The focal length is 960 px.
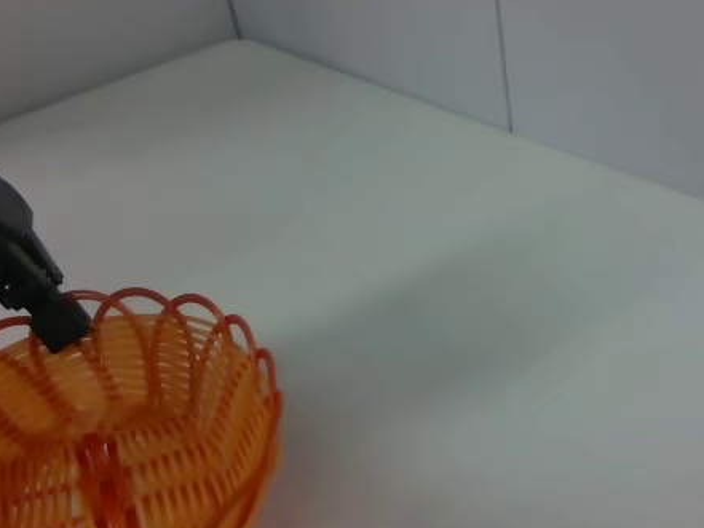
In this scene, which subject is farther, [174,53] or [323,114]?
[174,53]

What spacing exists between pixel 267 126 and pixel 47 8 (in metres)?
0.252

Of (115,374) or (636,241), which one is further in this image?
(636,241)

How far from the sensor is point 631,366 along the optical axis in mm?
404

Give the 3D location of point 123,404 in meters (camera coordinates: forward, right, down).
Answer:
(0.413, -0.095, 0.059)

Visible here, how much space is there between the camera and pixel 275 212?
59.9 centimetres

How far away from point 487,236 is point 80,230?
27.0 centimetres

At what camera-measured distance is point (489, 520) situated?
1.137 feet

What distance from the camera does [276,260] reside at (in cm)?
54.7

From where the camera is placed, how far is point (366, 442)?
0.397 meters

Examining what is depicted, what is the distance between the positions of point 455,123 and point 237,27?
348mm

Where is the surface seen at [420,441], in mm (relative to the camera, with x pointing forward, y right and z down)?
(391, 28, 72)

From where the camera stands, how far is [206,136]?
73.2 centimetres

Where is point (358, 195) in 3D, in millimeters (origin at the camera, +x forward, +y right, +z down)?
(598, 4, -42)

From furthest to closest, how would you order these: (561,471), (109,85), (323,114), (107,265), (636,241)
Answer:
(109,85), (323,114), (107,265), (636,241), (561,471)

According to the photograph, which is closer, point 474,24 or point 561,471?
point 561,471

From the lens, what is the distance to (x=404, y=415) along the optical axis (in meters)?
0.407

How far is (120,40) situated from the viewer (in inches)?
34.96

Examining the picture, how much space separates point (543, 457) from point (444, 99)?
0.366 m

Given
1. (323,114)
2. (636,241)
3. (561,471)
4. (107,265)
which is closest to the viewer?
(561,471)

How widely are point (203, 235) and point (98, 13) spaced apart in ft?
1.198

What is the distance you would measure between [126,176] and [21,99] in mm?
215

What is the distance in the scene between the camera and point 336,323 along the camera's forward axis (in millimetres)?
479
